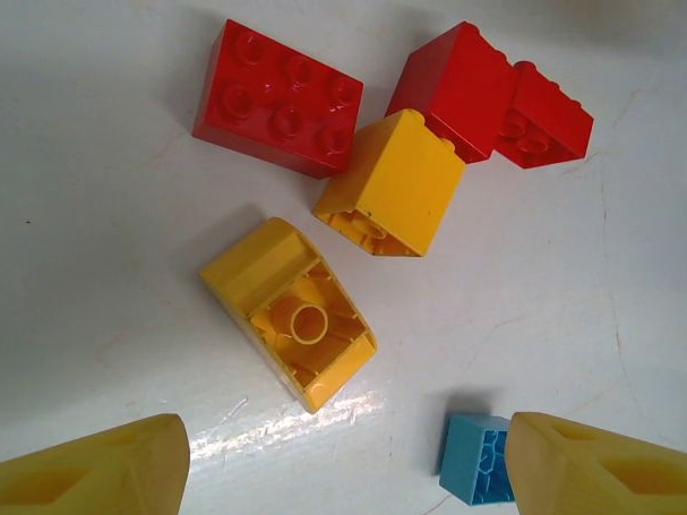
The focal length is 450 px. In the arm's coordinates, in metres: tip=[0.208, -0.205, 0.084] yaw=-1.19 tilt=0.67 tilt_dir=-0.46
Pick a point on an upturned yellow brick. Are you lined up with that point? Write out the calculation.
Upturned yellow brick: at (290, 311)
Going straight down, the gripper lands at: (243, 370)
Error right in the picture ≈ 0.009 m
Error up in the picture ≈ 0.021 m
Picture right, in the arm's axes = (cos(yaw), sin(yaw)) = (cos(-1.19), sin(-1.19)) = (0.372, -0.928)
Picture up, in the arm's axes = (-sin(yaw), cos(yaw)) = (0.928, 0.372)
Move = error right × picture right + error up × picture up = 0.009 × (0.372, -0.928) + 0.021 × (0.928, 0.372) = (0.023, -0.001) m
Target = tip + move = (0.208, -0.205) + (0.023, -0.001) = (0.231, -0.206) m
Distance to move = √(0.023² + (-0.001)²) = 0.023 m
Lined up (within 0.02 m)? 0.023 ≥ 0.02, so no
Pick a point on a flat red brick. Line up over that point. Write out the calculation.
Flat red brick: at (276, 96)
Going straight down, the gripper lands at: (243, 370)
Error right in the picture ≈ 0.006 m
Error up in the picture ≈ 0.087 m
Picture right, in the arm's axes = (cos(yaw), sin(yaw)) = (cos(-1.19), sin(-1.19)) = (0.372, -0.928)
Picture up, in the arm's axes = (-sin(yaw), cos(yaw)) = (0.928, 0.372)
Move = error right × picture right + error up × picture up = 0.006 × (0.372, -0.928) + 0.087 × (0.928, 0.372) = (0.083, 0.027) m
Target = tip + move = (0.208, -0.205) + (0.083, 0.027) = (0.291, -0.178) m
Distance to move = √(0.083² + 0.027²) = 0.087 m
Lined up already (within 0.02 m)? 0.087 ≥ 0.02, so no
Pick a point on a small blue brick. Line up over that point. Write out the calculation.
Small blue brick: at (477, 456)
Going straight down, the gripper lands at: (243, 370)
Error right in the picture ≈ 0.089 m
Error up in the picture ≈ -0.043 m
Picture right, in the arm's axes = (cos(yaw), sin(yaw)) = (cos(-1.19), sin(-1.19)) = (0.372, -0.928)
Picture up, in the arm's axes = (-sin(yaw), cos(yaw)) = (0.928, 0.372)
Move = error right × picture right + error up × picture up = 0.089 × (0.372, -0.928) + (-0.043) × (0.928, 0.372) = (-0.007, -0.099) m
Target = tip + move = (0.208, -0.205) + (-0.007, -0.099) = (0.201, -0.304) m
Distance to move = √((-0.007)² + (-0.099)²) = 0.099 m
Lined up already (within 0.02 m)? 0.099 ≥ 0.02, so no
